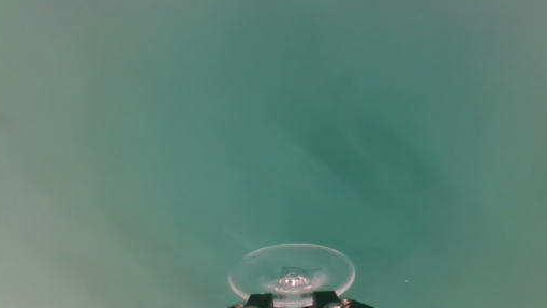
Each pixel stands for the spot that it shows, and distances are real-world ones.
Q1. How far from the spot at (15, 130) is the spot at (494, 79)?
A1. approx 31.4 cm

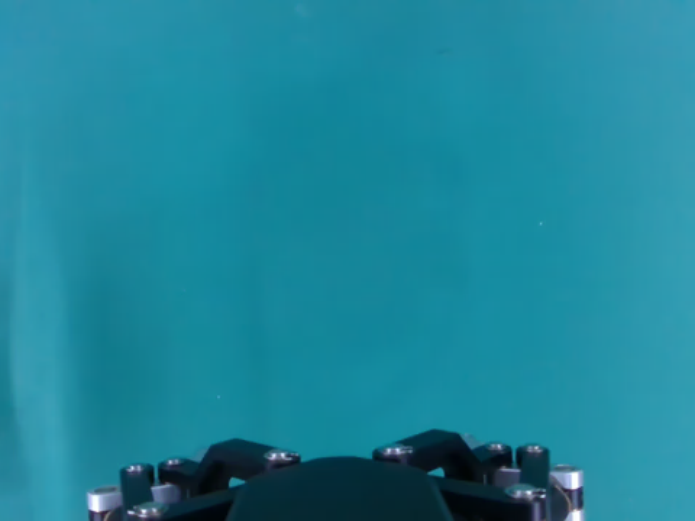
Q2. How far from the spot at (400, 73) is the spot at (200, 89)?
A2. approx 13.7 cm

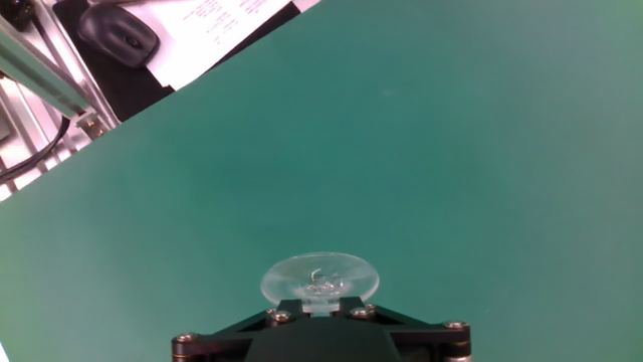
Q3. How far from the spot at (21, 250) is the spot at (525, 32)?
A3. approx 65.3 cm

